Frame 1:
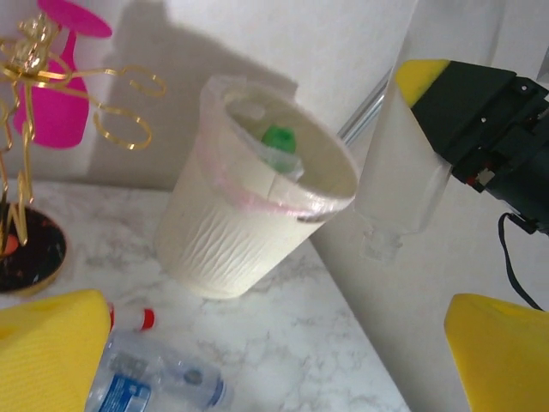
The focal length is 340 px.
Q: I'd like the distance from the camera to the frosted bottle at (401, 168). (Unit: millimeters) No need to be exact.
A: 241 millimeters
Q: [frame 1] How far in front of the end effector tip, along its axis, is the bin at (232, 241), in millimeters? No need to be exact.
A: 334 millimeters
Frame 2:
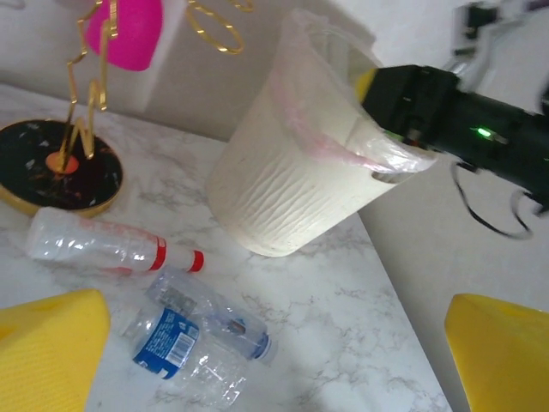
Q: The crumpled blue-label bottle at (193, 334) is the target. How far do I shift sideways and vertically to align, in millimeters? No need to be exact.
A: 91 millimeters left, then 229 millimeters down
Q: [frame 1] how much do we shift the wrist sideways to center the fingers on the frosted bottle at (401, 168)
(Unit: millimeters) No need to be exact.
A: 89 millimeters right
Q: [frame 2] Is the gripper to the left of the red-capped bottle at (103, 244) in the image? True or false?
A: false
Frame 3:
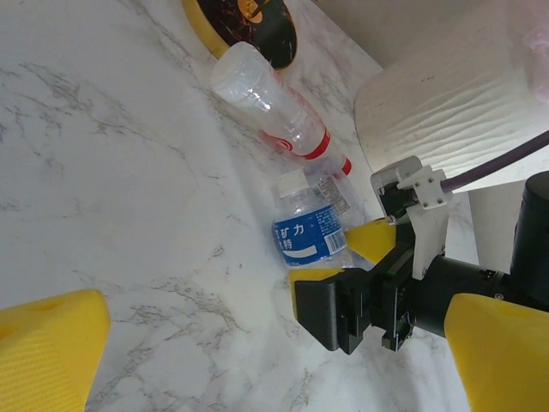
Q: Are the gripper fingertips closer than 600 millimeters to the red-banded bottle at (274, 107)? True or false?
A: true
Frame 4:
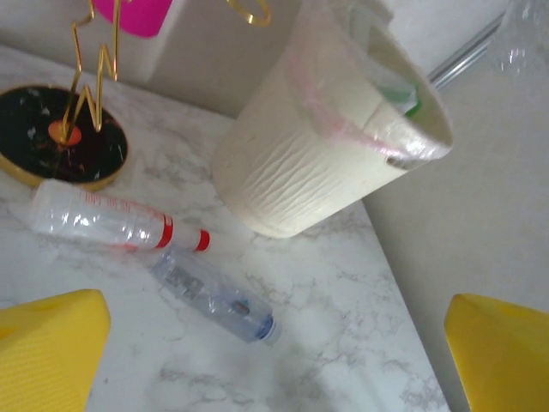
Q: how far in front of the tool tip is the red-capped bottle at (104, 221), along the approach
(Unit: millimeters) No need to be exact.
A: 231 millimeters
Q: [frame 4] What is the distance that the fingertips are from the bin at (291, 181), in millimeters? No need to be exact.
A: 374 millimeters
